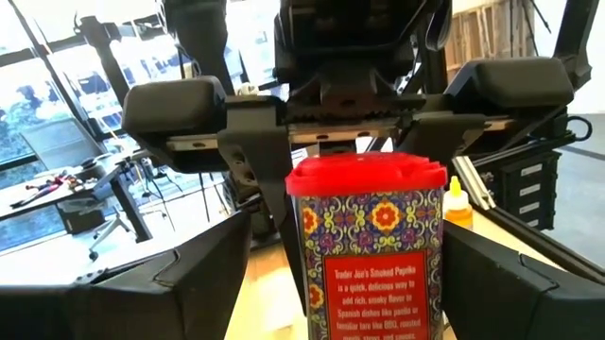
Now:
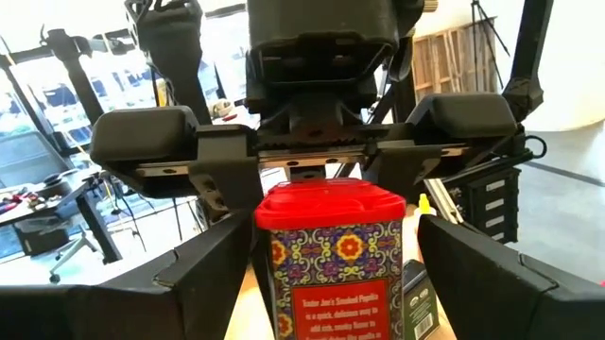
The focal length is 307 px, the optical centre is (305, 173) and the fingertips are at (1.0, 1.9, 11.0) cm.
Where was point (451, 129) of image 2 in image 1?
[497, 98]
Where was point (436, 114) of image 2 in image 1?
[479, 82]
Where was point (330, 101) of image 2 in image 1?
[363, 68]
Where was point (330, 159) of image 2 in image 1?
[362, 132]
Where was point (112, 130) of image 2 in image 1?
[142, 101]
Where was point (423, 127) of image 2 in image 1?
[463, 99]
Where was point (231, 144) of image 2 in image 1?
[260, 115]
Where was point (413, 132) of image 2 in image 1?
[452, 104]
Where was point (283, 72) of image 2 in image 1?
[313, 36]
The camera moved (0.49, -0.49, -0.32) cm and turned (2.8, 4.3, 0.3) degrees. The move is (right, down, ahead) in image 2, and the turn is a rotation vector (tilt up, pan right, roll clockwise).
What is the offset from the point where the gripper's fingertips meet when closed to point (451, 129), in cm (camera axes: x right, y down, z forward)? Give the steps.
In image 1: (497, 98)
Lens distortion: small, but the parallax is too slight for a reliable depth
Depth ≈ 13.7 cm
Right of the camera = (x − centre x) × depth ÷ focal length = (451 − 305) × 13.7 ÷ 307 = 6.5 cm
Down from the camera = (y − centre y) × depth ÷ focal length = (129 − 173) × 13.7 ÷ 307 = -2.0 cm
From the fingertips = (right, down, depth) − fingertips = (6.5, -2.0, 13.7) − (1.0, 1.9, 11.0) = (5.5, -3.9, 2.7) cm
Between the fingers? no
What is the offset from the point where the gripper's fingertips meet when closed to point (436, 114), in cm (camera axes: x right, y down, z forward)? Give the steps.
In image 1: (479, 82)
Lens distortion: small, but the parallax is too slight for a reliable depth
Depth ≈ 13.9 cm
Right of the camera = (x − centre x) × depth ÷ focal length = (436 − 305) × 13.9 ÷ 307 = 5.9 cm
Down from the camera = (y − centre y) × depth ÷ focal length = (114 − 173) × 13.9 ÷ 307 = -2.7 cm
From the fingertips = (right, down, depth) − fingertips = (5.9, -2.7, 13.9) − (1.0, 1.9, 11.0) = (4.9, -4.6, 2.9) cm
Between the fingers? no
